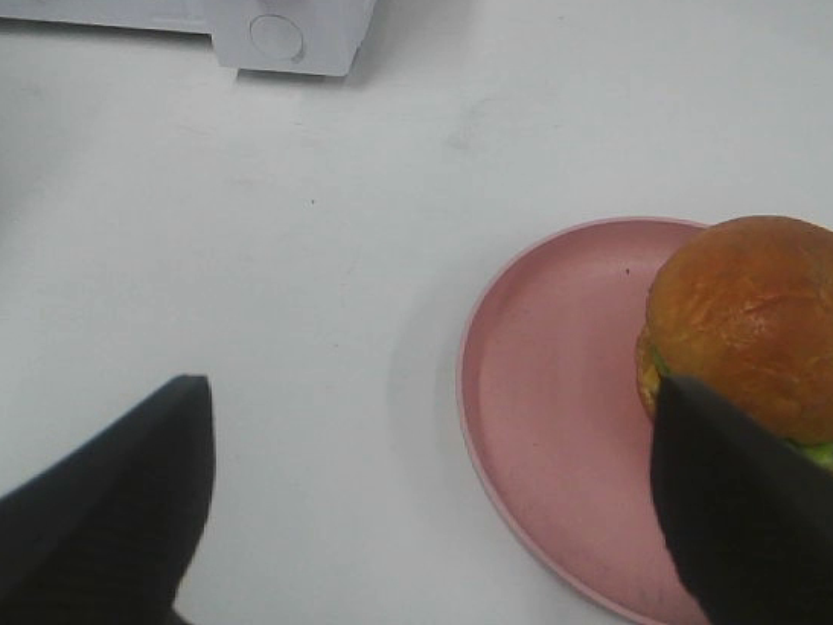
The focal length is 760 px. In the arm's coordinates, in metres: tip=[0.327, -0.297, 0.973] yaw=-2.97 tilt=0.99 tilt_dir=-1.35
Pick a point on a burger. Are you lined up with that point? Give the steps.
Burger: pixel (785, 337)
Where the gripper would land if it went straight down: below the picture
Error right in the picture ≈ 0.128 m
Error up in the picture ≈ 0.093 m
Picture right, in the arm's axes = (cos(yaw), sin(yaw)) = (cos(-2.97), sin(-2.97)) = (-0.985, -0.171)
Picture up, in the arm's axes = (-sin(yaw), cos(yaw)) = (0.171, -0.985)
Move = error right × picture right + error up × picture up = 0.128 × (-0.985, -0.171) + 0.093 × (0.171, -0.985) = (-0.110, -0.113) m
Goal = tip + move = (0.327, -0.297) + (-0.110, -0.113) = (0.217, -0.410) m
Length of the move = √((-0.110)² + (-0.113)²) = 0.158 m
Lined up (within 0.02 m)? 0.158 ≥ 0.02, so no
